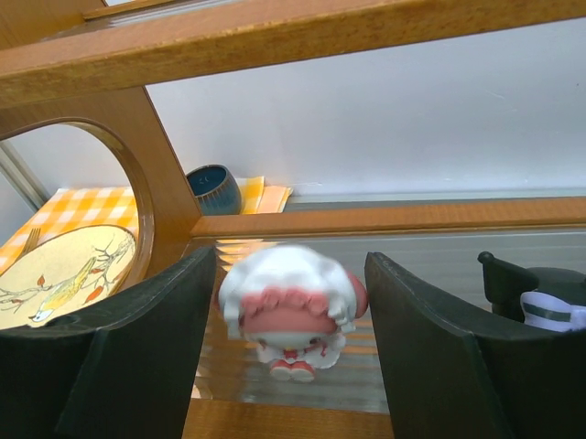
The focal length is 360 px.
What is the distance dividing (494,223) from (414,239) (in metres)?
0.045

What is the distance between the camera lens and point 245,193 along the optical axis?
21.02 inches

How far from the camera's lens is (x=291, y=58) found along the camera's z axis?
76 millimetres

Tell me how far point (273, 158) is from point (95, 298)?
29.3cm

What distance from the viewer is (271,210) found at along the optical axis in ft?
1.648

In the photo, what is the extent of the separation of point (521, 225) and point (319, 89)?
1.005 feet

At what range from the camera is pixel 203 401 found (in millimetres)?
150

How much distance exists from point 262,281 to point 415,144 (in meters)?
0.387

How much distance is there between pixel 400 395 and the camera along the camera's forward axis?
0.339 feet

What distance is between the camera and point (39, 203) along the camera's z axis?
0.664 m

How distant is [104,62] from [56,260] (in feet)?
1.664

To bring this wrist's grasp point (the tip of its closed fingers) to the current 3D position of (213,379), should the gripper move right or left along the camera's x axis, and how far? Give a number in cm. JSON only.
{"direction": "left", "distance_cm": 3.5}

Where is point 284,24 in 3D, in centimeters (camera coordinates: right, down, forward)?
(-0.2, -3.9, 7.2)

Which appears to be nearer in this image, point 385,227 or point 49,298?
point 385,227

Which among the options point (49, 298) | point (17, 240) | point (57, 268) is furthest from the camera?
point (17, 240)

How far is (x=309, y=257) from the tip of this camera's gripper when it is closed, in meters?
0.015

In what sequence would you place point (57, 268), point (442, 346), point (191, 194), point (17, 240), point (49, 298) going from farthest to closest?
1. point (17, 240)
2. point (57, 268)
3. point (49, 298)
4. point (191, 194)
5. point (442, 346)

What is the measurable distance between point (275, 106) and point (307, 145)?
69mm

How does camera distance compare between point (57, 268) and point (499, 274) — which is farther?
point (57, 268)

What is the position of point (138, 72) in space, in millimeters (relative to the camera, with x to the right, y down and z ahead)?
(-37, -34, 83)

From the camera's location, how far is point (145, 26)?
89 millimetres

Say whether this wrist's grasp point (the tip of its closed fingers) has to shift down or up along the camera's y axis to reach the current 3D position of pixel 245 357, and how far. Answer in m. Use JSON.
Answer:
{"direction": "down", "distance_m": 0.049}

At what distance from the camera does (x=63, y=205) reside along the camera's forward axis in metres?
0.618

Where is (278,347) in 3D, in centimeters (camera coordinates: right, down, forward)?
(-0.6, 4.9, 13.6)

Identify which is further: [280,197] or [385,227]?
[280,197]

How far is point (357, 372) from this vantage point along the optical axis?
0.513 ft

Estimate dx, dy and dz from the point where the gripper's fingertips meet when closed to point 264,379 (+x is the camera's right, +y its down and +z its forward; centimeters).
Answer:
(-1.1, 5.4, 1.2)
